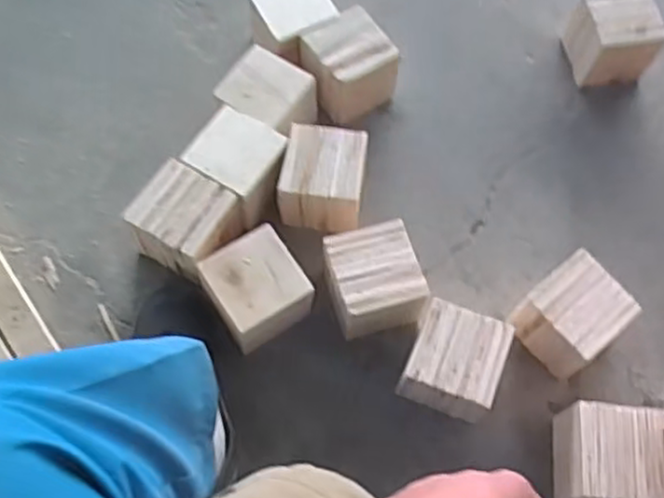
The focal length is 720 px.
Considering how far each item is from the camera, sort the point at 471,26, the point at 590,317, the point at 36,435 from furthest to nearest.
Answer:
the point at 471,26
the point at 590,317
the point at 36,435

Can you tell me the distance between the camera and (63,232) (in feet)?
2.987

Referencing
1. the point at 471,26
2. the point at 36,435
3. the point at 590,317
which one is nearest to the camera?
the point at 36,435

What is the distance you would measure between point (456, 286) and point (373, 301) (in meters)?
0.151

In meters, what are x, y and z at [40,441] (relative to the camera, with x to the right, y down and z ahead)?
(-0.141, 0.093, 0.350)

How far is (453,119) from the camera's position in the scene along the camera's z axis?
0.963m

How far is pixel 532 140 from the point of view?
0.968 meters

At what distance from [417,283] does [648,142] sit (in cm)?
42.1

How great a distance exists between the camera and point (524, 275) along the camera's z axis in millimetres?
896

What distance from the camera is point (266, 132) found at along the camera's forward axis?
0.850m

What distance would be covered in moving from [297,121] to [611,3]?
0.451 meters

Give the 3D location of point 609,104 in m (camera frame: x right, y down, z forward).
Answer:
(0.386, -0.201, 1.000)

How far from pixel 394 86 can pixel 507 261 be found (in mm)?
279

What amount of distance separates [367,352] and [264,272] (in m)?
0.155

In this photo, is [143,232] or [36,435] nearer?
[36,435]

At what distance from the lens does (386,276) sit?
784mm

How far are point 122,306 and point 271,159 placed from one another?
0.251 m

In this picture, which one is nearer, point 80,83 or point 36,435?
point 36,435

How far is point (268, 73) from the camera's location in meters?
0.890

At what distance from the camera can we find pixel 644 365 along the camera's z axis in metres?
0.843

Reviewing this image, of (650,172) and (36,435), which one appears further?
(650,172)

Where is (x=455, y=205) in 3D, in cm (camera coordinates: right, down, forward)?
(15.9, -5.6, 92.3)

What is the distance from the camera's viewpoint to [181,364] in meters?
0.618
